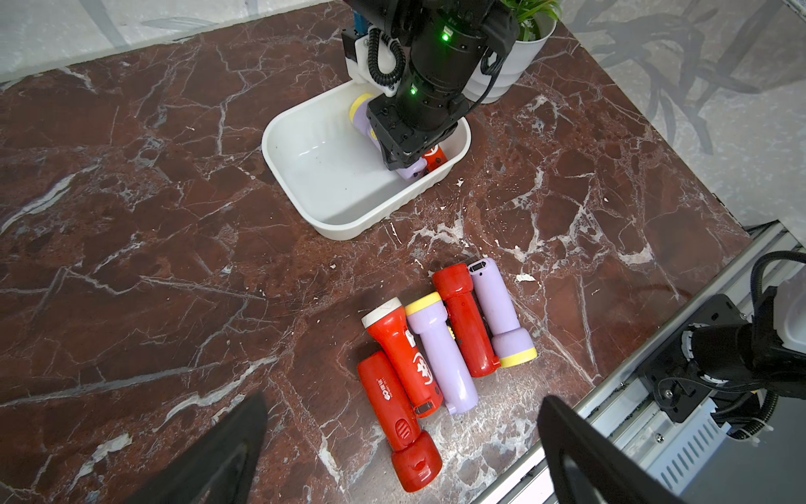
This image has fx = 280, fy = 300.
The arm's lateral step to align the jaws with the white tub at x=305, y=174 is 5.1 inches left.
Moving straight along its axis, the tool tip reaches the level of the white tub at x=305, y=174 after 12.9 inches.
